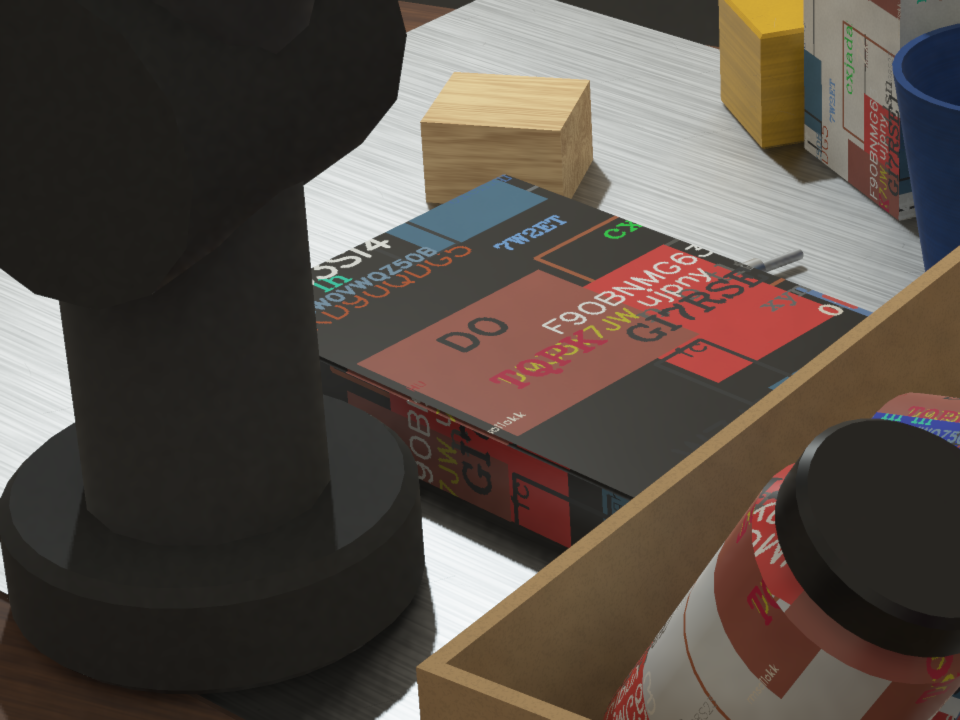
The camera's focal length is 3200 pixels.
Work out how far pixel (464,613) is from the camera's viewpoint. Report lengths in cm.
91.6 cm
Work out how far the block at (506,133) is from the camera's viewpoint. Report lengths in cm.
113.0 cm
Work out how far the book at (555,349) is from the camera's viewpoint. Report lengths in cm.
99.3 cm
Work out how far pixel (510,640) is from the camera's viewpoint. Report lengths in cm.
78.2 cm
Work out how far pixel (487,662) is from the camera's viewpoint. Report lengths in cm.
77.6 cm
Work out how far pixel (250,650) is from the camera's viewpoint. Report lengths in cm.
87.8 cm
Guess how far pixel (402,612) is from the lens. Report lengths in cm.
91.8 cm
